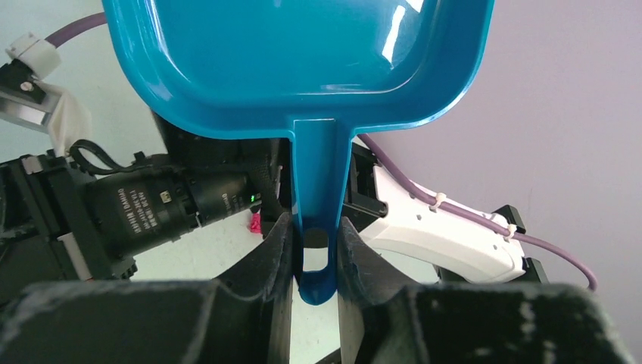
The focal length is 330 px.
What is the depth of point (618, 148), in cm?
67.3
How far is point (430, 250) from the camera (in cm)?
27.7
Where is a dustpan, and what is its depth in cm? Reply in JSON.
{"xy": [313, 72], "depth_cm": 12.2}
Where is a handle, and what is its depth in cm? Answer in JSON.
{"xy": [322, 145], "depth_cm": 11.6}
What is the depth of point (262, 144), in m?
0.20
